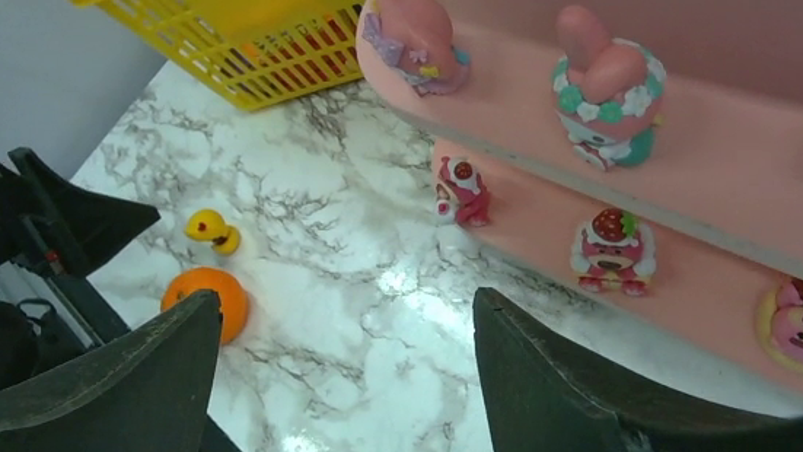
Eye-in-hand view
side offset the small yellow duck toy seen at (207,225) ... 149 mm left.
